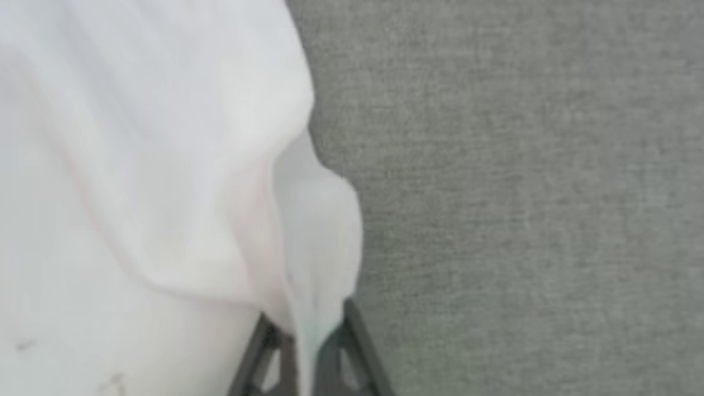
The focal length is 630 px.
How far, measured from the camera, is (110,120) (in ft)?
0.403

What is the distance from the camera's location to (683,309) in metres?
0.148

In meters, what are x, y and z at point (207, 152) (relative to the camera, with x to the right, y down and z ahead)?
(-0.030, -0.009, 0.126)

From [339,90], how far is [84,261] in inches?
2.57

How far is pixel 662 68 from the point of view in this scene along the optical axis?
6.10 inches

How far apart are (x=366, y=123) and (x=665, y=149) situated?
72 mm

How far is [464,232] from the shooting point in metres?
0.141

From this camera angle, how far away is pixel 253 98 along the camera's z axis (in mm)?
126

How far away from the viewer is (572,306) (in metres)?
0.143

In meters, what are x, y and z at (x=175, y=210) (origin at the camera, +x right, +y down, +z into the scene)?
(-0.036, 0.002, 0.122)

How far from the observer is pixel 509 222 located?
0.470 ft

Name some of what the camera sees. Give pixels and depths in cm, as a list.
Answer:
- sleeve (99, 242): 12.1 cm

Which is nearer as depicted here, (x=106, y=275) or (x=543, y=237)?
(x=106, y=275)

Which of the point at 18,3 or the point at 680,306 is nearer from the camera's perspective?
the point at 18,3

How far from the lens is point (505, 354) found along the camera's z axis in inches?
5.47

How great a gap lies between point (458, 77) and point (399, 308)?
0.054m

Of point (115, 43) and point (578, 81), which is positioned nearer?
point (115, 43)

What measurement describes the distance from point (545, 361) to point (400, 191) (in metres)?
0.051
